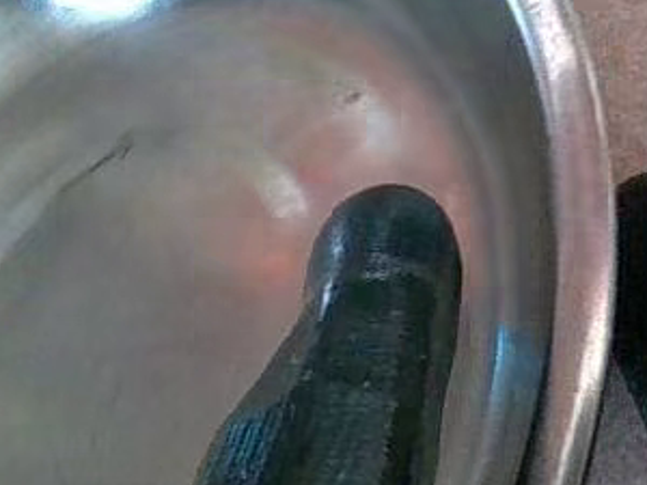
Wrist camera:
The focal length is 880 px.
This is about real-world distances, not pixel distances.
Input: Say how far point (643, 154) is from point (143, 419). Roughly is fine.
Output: ~9 centimetres
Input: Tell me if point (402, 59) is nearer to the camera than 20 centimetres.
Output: yes
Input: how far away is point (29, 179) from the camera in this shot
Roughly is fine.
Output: ~18 centimetres
